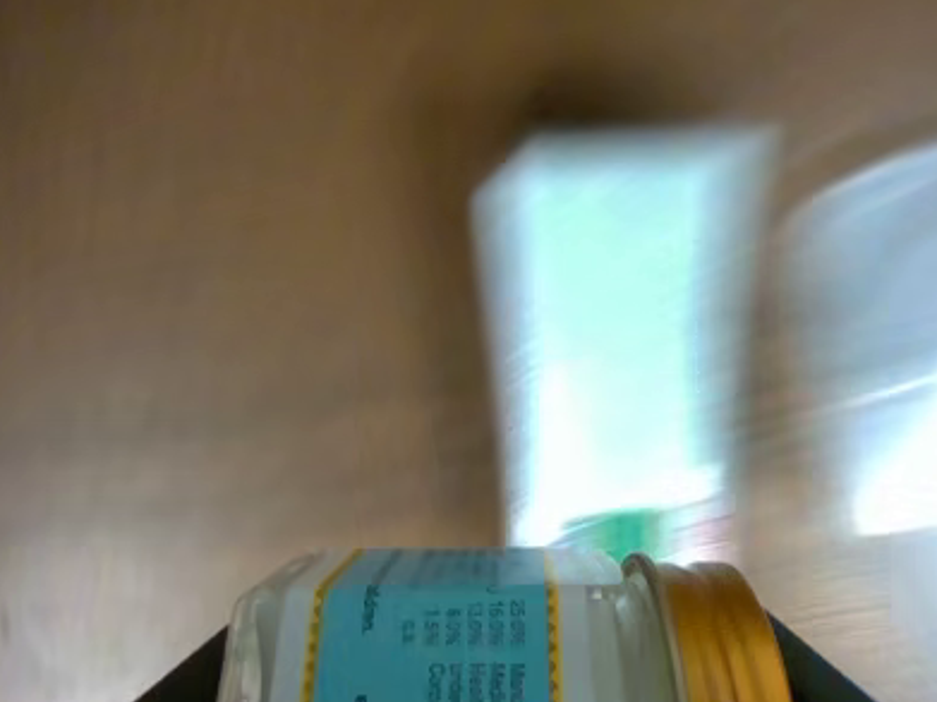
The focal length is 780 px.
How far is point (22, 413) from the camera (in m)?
0.208
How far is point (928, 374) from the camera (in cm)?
22.1
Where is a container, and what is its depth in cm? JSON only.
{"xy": [444, 672], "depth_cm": 6.4}
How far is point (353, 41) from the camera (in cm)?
18.1
